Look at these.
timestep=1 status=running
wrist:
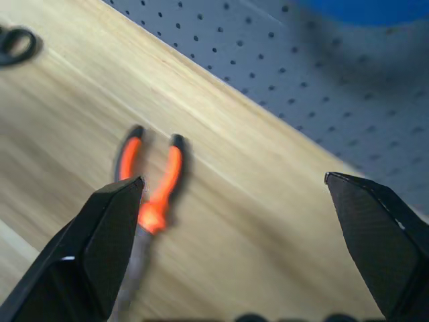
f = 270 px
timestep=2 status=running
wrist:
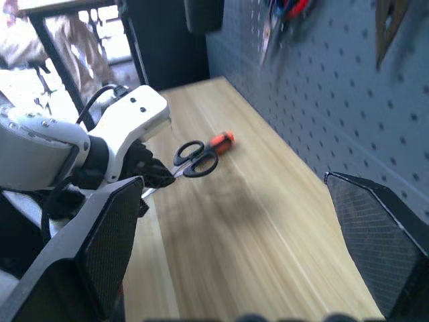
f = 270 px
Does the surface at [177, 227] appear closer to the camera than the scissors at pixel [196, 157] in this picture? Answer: yes
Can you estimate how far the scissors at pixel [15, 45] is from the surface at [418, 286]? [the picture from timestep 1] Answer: 34.7 centimeters
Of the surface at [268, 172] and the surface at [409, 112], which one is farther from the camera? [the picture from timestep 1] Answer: the surface at [268, 172]
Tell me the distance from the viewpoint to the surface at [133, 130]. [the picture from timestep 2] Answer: 24.5 centimeters
